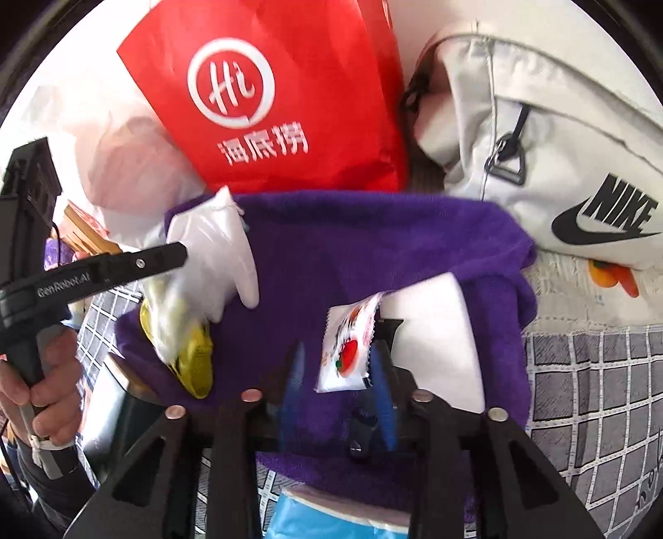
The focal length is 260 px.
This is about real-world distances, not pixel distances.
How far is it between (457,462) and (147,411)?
0.687ft

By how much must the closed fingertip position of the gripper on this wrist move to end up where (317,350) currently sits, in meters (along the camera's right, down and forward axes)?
(-0.015, 0.011, 0.046)

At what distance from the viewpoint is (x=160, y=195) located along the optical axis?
0.816 ft

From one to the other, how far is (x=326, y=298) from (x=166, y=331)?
136 mm

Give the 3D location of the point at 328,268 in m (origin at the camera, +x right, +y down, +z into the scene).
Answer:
(-0.007, -0.011, 0.209)

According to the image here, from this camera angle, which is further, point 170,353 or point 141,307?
point 141,307

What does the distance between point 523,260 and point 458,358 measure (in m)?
0.08

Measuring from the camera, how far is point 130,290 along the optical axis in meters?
0.29

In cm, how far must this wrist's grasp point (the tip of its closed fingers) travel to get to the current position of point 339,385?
2.6

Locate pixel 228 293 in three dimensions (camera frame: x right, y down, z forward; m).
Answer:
(-0.092, 0.009, 0.203)

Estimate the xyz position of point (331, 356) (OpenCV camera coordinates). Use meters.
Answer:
(-0.003, 0.046, 0.156)

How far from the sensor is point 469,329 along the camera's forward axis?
0.387 ft

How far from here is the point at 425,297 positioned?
135 millimetres

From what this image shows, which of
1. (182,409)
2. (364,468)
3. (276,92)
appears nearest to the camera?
(182,409)

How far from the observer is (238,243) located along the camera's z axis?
200mm

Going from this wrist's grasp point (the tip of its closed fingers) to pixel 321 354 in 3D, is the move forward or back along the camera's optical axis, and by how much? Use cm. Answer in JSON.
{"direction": "forward", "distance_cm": 4.2}

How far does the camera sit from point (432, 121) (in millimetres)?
168

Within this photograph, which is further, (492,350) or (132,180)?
(132,180)

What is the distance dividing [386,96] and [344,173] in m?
0.08

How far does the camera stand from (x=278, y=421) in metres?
0.07

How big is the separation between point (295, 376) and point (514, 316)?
0.13 metres

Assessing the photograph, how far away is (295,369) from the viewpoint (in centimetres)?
9.5

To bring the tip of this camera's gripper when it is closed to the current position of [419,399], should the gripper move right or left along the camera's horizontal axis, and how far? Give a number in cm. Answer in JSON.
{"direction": "right", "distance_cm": 2.7}

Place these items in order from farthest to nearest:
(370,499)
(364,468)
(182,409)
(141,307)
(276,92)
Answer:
(141,307) → (276,92) → (364,468) → (370,499) → (182,409)

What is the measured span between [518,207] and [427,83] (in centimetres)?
13.5

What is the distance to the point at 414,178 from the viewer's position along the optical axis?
0.770ft

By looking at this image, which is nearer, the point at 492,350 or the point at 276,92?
the point at 492,350
